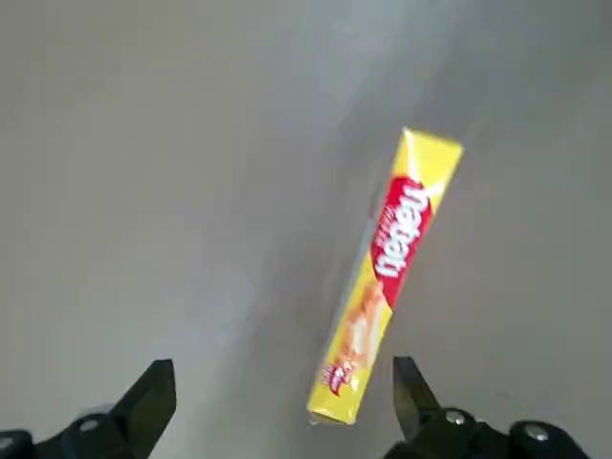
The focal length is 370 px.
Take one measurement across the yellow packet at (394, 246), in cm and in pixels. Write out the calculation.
True size: about 19.1 cm
Opposite edges: (334, 420), (433, 137)
Apparent size = sqrt((433 - 334)^2 + (420 - 137)^2) = 300 px
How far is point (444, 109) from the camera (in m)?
0.296
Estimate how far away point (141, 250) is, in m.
0.343
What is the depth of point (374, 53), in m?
0.295
